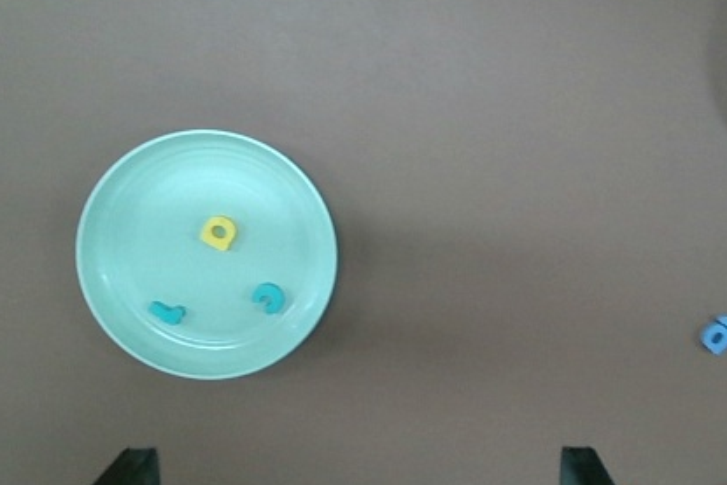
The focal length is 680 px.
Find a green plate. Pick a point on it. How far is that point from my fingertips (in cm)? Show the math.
Where the fingertips would meet: pixel (362, 462), depth ≈ 16.4 cm
Green plate: pixel (186, 302), depth ≈ 54.6 cm
Ahead = object depth - fingertip depth = 54.6 - 16.4 = 38.2 cm
Right of the fingertips ≈ -16.6 cm
Down from the fingertips ≈ 1.6 cm
Straight-line distance = sqrt(ahead^2 + right^2 + down^2) = sqrt(38.2^2 + (-16.6)^2 + 1.6^2) = 41.7 cm
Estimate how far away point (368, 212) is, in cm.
55.8
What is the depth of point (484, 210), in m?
0.568
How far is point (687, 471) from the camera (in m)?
0.621
